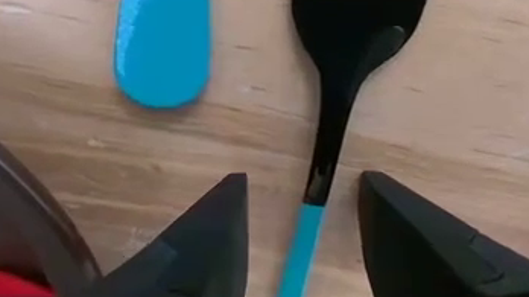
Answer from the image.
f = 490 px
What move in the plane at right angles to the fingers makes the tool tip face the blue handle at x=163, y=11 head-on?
left: 2.8 cm and up: 3.9 cm
